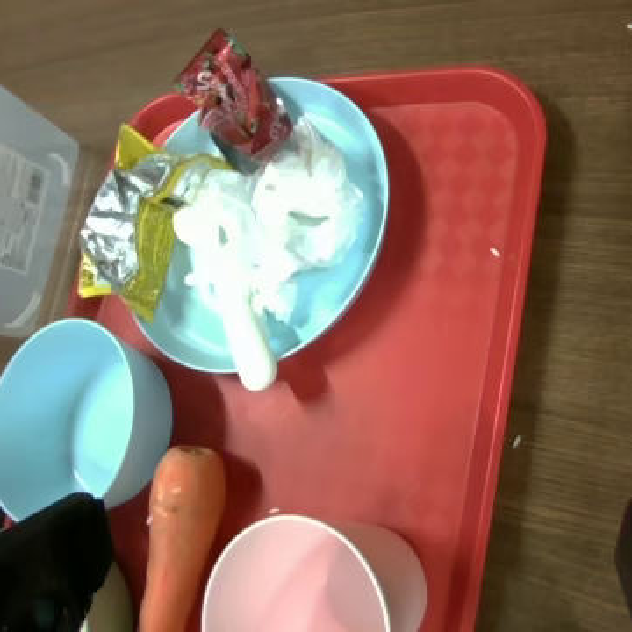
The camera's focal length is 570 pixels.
<question>Going to the orange carrot and then back again, does the gripper move rightward first, in the camera's view?</question>
<answer>No</answer>
<question>To find the orange carrot in a copy of this photo rotated 180 degrees, should you look on the right or left?</question>
<answer>Right</answer>
<question>If this photo were printed on thin paper and viewed from the back against a light, which side would the glossy round plate near (185, 327) be on, right or left?</question>
<answer>Right</answer>
